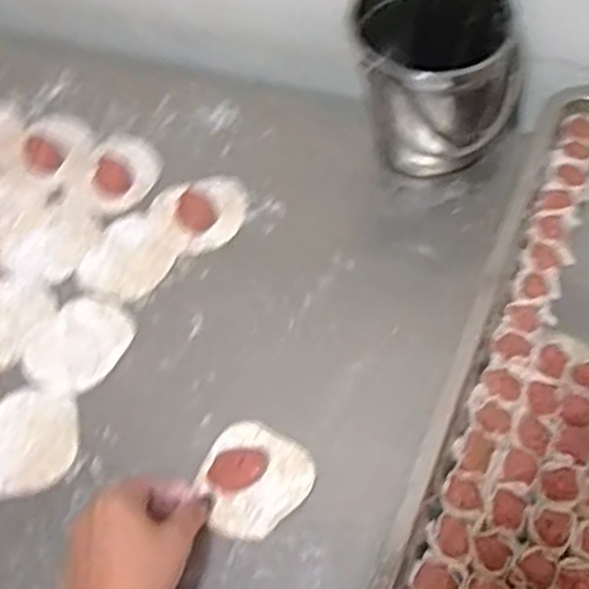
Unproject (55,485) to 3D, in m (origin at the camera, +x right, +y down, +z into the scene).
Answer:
(-0.168, 0.138, 0.619)

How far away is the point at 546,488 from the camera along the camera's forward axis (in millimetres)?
523

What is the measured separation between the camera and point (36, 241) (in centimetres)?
73.9

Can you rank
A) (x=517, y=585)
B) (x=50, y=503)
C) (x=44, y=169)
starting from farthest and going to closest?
1. (x=44, y=169)
2. (x=50, y=503)
3. (x=517, y=585)

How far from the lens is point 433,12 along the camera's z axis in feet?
2.22

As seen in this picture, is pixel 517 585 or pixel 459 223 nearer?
pixel 517 585

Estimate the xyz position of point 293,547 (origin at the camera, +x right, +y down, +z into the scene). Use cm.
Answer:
(0.2, 17.4, 56.4)

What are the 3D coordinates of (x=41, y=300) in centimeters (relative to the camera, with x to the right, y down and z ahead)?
(-20.3, 0.5, 70.5)

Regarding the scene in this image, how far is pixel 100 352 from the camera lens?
66.6 cm

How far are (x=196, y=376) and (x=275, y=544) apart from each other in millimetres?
146

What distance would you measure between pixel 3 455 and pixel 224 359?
172 mm

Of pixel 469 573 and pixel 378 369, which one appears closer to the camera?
pixel 469 573

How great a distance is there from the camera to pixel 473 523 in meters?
0.52

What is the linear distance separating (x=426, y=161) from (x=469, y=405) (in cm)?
25.0

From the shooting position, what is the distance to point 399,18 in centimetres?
67.6

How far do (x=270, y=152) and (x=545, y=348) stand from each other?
1.057ft

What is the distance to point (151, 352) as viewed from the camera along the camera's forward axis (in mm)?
661

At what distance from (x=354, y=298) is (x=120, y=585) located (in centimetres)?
28.2

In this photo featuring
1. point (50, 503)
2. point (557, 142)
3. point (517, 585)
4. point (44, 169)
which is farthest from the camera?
point (44, 169)

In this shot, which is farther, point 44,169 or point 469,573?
point 44,169

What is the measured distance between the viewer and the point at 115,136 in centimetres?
80.1

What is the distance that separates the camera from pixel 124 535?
0.51m

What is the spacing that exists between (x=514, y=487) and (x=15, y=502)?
1.166ft
